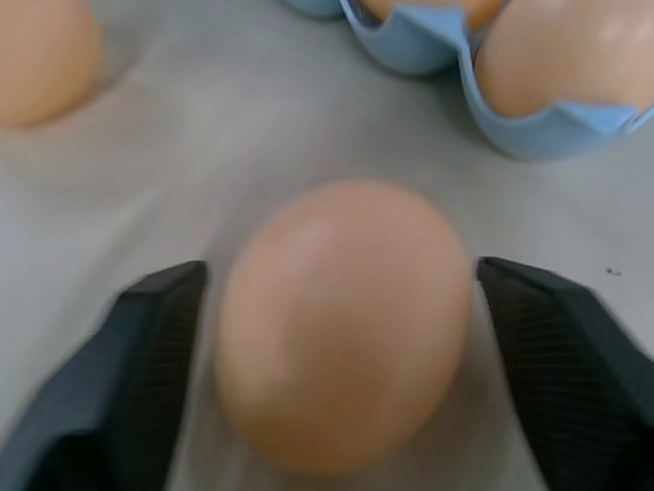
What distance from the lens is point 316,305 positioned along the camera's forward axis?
76 mm

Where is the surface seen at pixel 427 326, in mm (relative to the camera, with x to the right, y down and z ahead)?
(16, 13, 78)

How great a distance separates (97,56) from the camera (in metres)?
0.14

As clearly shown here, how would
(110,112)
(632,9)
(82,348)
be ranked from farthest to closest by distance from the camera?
(110,112)
(632,9)
(82,348)

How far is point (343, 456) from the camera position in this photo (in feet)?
0.24

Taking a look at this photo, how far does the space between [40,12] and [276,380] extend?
0.12 m

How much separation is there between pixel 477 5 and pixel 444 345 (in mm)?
91

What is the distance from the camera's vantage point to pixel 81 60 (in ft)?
0.43

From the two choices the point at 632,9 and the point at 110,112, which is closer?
the point at 632,9

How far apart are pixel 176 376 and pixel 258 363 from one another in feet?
0.04

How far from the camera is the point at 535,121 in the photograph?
106 millimetres

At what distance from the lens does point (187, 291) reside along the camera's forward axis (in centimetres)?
8.1

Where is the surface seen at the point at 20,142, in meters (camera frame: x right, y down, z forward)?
(-0.092, -0.031, 0.142)

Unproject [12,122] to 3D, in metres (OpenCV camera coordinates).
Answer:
(-0.088, -0.034, 0.132)

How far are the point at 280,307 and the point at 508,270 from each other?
40mm

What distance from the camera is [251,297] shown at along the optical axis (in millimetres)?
81

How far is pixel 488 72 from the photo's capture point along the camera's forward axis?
0.378ft

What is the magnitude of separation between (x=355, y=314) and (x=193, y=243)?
5.7 cm

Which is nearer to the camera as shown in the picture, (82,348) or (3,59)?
(82,348)

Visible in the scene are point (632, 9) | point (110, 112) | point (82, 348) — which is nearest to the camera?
point (82, 348)

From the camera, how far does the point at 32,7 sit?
0.398 ft

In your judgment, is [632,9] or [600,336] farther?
[632,9]

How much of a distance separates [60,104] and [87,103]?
1.5cm
